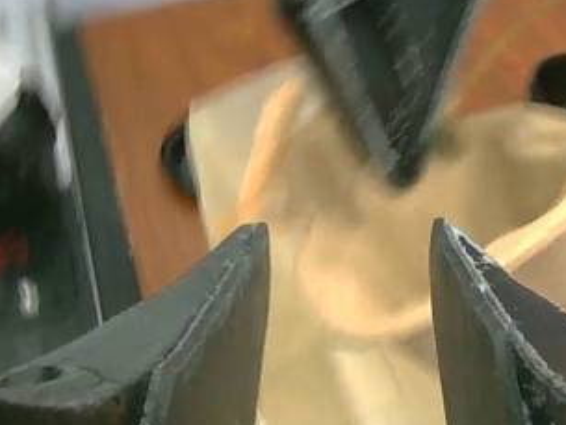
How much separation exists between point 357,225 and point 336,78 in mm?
61

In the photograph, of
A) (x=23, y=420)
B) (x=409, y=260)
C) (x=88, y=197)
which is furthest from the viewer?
(x=88, y=197)

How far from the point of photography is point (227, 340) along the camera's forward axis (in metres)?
0.105

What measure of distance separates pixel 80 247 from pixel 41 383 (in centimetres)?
57.1

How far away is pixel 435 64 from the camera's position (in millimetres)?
256

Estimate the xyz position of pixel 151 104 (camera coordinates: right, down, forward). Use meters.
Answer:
(-0.128, -0.107, 0.727)

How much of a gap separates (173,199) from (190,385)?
580 mm

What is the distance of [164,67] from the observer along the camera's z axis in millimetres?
758

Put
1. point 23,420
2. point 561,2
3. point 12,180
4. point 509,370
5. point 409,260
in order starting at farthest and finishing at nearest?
point 561,2 > point 12,180 > point 409,260 > point 509,370 > point 23,420

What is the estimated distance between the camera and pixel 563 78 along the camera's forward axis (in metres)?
0.595

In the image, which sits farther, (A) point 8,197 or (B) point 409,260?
(A) point 8,197

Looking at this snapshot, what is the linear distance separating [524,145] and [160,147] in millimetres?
484

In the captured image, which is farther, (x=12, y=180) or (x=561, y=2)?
(x=561, y=2)

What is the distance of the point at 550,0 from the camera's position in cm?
78.0

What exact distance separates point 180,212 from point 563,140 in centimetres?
45.1

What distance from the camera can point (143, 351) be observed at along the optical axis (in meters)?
0.086

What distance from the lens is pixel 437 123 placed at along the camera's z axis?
0.865 feet

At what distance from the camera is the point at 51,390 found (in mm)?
70

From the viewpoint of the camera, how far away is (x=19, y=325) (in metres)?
0.584

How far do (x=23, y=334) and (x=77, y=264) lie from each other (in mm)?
68

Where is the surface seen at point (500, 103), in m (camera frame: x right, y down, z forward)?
(0.215, -0.108, 0.703)

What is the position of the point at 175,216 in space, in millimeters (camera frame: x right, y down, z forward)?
(-92, 2, 647)

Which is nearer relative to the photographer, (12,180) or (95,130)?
(12,180)
